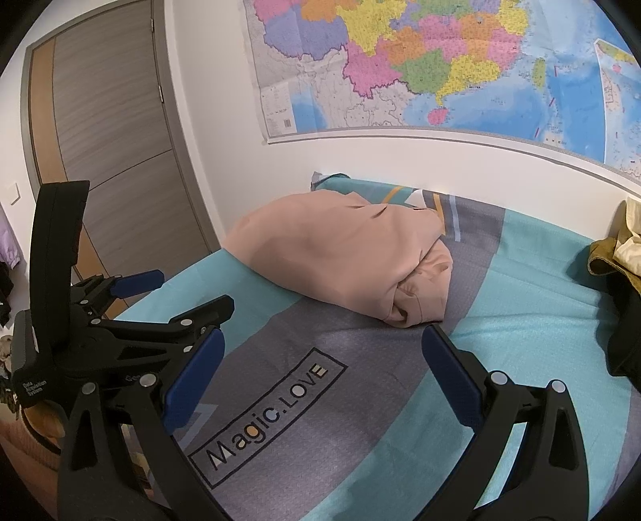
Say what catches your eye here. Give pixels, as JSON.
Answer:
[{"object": "wood-grain door", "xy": [104, 120]}]

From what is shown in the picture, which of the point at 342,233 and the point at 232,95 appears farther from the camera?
the point at 232,95

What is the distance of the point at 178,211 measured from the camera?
1.168m

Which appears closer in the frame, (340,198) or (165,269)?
(340,198)

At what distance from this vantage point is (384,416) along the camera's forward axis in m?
0.159

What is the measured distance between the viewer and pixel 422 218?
1.017ft

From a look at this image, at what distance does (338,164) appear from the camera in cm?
53.2

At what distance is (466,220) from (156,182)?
132.5 cm

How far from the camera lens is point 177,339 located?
112 mm

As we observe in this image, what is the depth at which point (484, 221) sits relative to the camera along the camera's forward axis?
32.3cm

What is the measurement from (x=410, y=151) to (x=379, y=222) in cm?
17.2

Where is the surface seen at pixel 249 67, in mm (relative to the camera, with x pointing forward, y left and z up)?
(563, 214, 579)

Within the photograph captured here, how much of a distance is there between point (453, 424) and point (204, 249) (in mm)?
1445

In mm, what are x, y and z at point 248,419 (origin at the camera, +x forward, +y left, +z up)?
(171, 60, -135)

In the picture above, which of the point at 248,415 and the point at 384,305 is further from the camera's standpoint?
the point at 384,305

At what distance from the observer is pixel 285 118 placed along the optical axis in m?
0.574

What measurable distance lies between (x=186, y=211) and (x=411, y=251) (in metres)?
1.302

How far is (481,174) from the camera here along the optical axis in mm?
316
